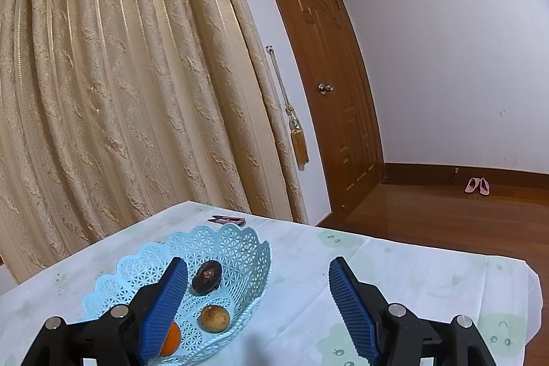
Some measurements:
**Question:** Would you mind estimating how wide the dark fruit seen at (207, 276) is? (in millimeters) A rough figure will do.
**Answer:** 29 mm

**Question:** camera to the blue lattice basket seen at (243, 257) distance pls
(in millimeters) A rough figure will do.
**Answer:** 274 mm

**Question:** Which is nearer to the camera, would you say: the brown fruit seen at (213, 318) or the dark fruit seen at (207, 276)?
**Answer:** the brown fruit

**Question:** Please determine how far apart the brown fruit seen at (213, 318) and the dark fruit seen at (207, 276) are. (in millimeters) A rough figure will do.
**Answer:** 63 mm

